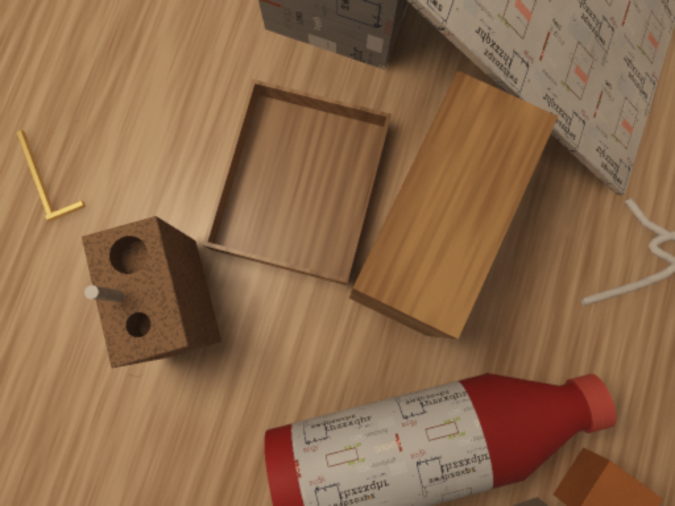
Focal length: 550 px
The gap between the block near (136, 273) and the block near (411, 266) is 3 inches.
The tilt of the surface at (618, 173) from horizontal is 38 degrees.
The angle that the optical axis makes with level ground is 82 degrees.
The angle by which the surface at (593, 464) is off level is 90 degrees.
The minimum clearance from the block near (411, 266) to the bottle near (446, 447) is 1 inch.
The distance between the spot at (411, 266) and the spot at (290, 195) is 5 inches.
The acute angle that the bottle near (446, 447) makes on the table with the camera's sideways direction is 14 degrees.
